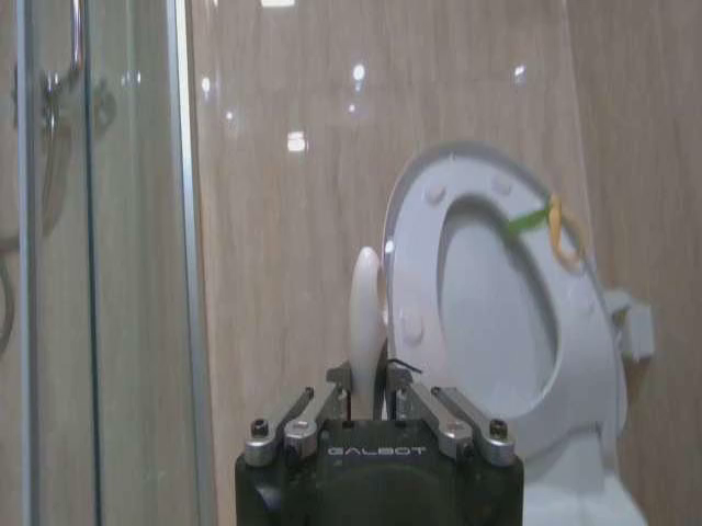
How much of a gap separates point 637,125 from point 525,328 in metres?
0.530

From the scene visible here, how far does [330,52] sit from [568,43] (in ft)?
2.306

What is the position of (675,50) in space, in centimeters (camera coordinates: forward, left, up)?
(74.9, -69.0, 34.1)

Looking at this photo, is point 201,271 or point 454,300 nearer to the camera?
point 454,300

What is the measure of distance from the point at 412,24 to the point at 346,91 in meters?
0.248

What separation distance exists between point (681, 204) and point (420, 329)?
63.7 centimetres

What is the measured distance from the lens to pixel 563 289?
2.013ft

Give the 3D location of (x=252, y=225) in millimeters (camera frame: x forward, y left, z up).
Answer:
(909, 252, 76)

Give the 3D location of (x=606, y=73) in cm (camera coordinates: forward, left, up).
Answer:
(92.6, -67.1, 37.7)

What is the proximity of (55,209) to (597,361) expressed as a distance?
0.809 metres

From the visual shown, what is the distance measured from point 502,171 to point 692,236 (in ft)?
1.380

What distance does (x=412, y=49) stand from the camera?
1.001m

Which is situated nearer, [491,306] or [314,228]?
[491,306]

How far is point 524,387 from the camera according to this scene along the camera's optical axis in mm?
631

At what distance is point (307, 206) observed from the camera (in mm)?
928

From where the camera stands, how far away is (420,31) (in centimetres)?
100.7

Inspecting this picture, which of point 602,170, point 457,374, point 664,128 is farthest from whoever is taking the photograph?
point 602,170

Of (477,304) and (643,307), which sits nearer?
(477,304)

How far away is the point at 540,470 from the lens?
0.573 m

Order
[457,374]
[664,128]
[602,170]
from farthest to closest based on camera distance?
1. [602,170]
2. [664,128]
3. [457,374]

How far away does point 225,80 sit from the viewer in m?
0.948

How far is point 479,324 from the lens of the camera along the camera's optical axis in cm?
66.2

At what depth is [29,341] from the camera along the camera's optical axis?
0.377 metres
